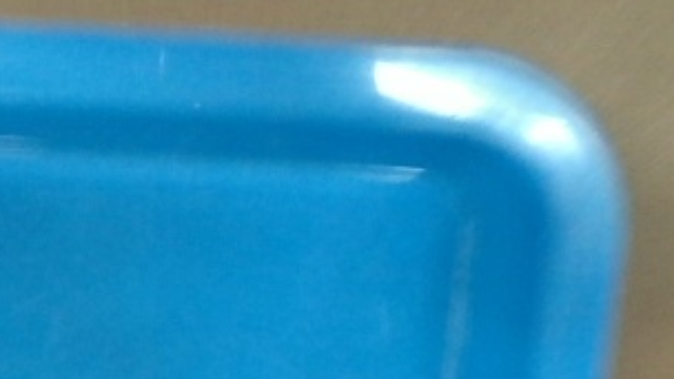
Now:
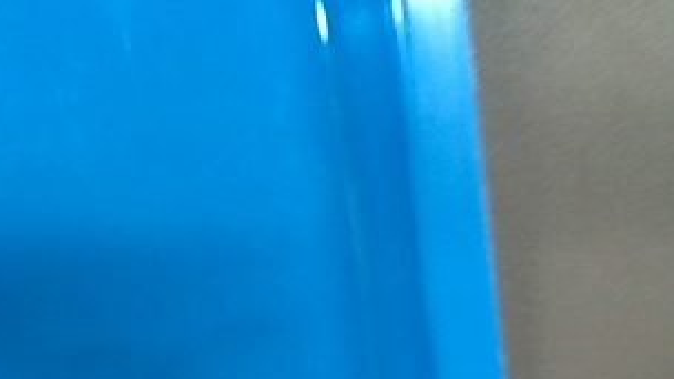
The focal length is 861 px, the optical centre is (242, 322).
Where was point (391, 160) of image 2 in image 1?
out of view
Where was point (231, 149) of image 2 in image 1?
out of view
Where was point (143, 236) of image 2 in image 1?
out of view
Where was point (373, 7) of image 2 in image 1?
out of view
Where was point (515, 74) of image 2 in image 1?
out of view
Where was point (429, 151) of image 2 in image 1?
out of view
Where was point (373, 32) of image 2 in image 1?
out of view
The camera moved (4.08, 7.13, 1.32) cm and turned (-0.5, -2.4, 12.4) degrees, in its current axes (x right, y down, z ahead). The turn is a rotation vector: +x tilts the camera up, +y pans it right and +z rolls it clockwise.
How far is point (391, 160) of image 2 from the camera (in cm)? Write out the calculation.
In image 1: out of view, so can't triangulate
Estimated depth ≈ 17.8 cm
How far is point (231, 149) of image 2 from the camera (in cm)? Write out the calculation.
In image 1: out of view, so can't triangulate
Estimated depth ≈ 19.7 cm
